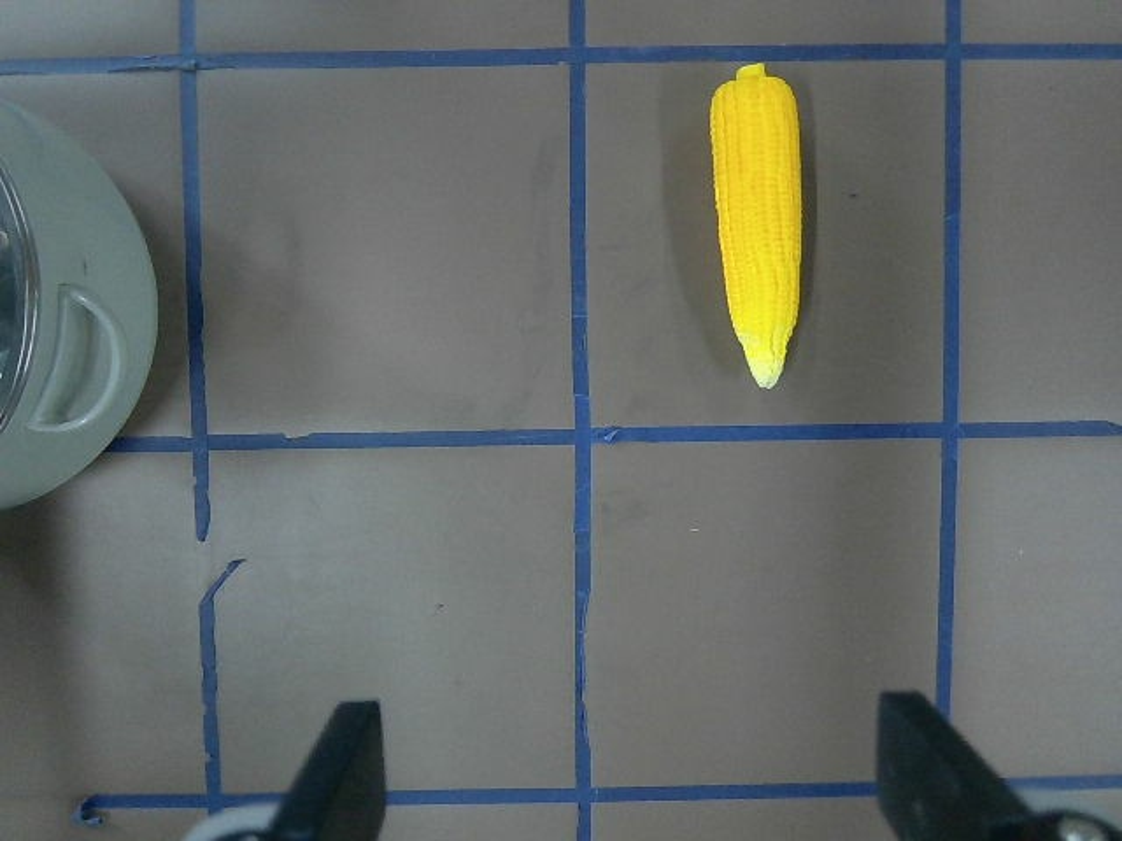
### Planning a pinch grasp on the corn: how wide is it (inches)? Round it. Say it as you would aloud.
two inches

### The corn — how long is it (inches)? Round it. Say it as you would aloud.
eight inches

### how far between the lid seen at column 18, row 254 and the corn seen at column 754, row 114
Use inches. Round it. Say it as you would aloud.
fifteen inches

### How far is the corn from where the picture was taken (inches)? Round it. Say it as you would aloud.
nineteen inches

